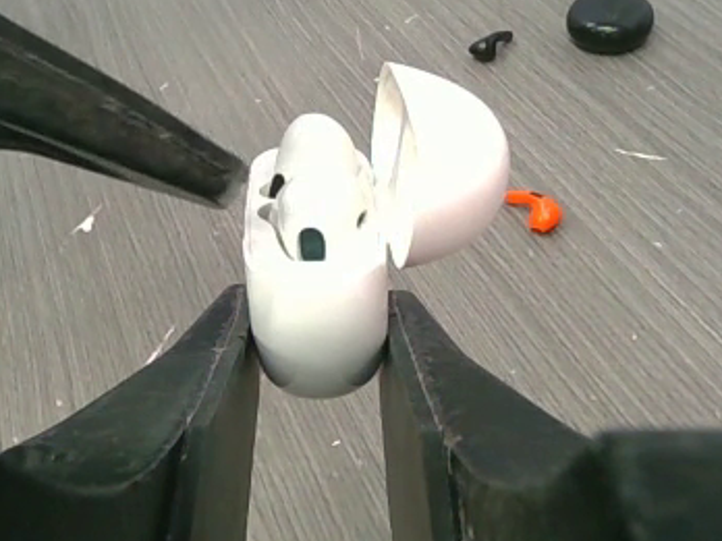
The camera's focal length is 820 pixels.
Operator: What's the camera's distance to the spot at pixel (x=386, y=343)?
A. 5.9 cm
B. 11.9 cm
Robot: B. 11.9 cm
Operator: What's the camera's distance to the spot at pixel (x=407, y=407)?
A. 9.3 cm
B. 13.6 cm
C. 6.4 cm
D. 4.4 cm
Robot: A. 9.3 cm
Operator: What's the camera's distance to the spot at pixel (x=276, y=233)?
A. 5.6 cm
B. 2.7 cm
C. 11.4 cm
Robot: C. 11.4 cm
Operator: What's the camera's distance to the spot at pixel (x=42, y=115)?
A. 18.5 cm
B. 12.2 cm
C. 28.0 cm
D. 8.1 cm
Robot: D. 8.1 cm
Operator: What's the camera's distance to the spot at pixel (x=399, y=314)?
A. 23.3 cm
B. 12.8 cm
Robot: B. 12.8 cm
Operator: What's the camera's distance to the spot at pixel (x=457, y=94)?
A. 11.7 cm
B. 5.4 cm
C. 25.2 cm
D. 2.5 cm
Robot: A. 11.7 cm
